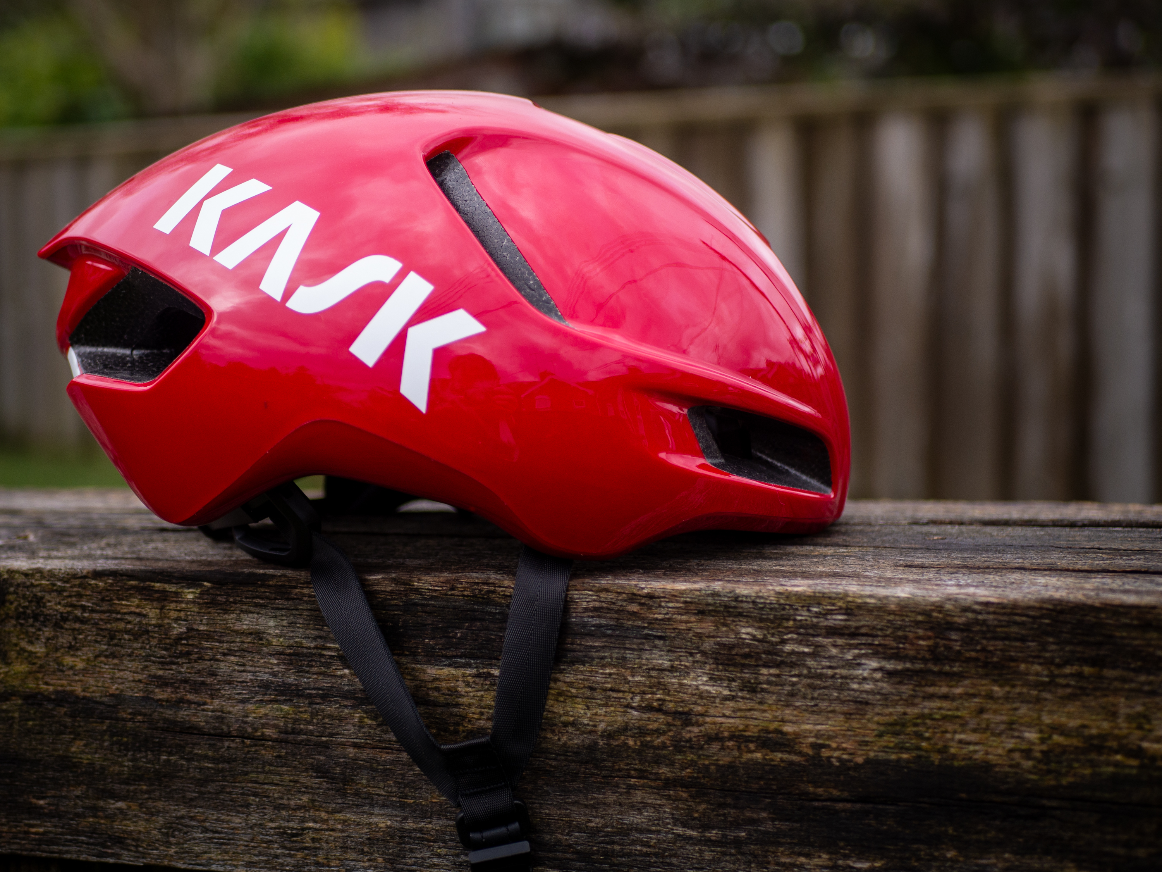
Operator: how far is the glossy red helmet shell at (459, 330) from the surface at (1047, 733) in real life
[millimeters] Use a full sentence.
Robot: The straight-line distance between the surface at (1047, 733) and the glossy red helmet shell at (459, 330) is 222 millimeters.
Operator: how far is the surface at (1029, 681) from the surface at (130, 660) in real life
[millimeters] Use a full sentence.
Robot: The straight-line distance between the surface at (130, 660) and the surface at (1029, 681) is 299 millimeters.
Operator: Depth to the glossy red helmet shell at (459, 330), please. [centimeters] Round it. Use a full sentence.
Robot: The camera is separated from the glossy red helmet shell at (459, 330) by 39 centimeters.
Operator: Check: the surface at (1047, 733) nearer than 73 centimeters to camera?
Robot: Yes.
